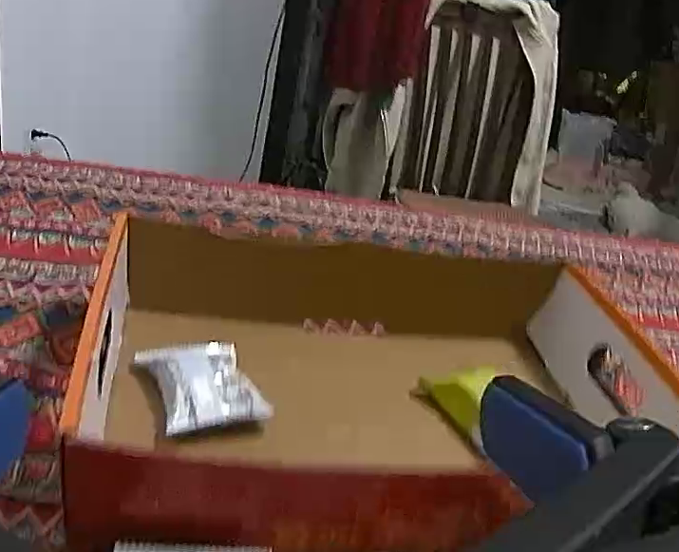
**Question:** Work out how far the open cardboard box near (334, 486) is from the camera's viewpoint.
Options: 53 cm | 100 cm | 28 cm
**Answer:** 28 cm

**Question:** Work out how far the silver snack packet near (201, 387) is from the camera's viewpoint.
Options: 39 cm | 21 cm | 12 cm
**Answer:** 39 cm

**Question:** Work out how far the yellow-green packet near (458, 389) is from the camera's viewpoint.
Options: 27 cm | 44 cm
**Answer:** 44 cm

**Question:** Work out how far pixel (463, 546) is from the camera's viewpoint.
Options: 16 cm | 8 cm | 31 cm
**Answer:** 31 cm

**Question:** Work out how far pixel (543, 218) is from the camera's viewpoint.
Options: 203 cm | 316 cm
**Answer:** 316 cm

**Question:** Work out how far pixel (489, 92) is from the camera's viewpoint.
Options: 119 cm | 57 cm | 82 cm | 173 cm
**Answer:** 173 cm

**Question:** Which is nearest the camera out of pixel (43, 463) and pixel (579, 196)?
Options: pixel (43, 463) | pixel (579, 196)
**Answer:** pixel (43, 463)

